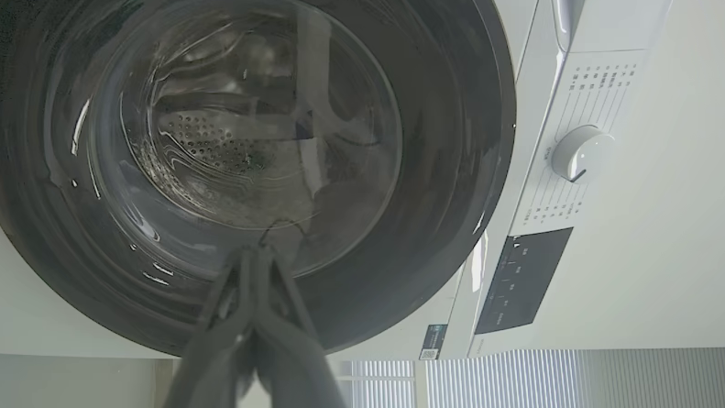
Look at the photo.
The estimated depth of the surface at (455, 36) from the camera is 377 mm.
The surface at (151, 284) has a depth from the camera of 455 mm.
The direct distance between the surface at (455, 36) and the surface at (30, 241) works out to 430 mm.
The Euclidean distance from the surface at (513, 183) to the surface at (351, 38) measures 228 mm.
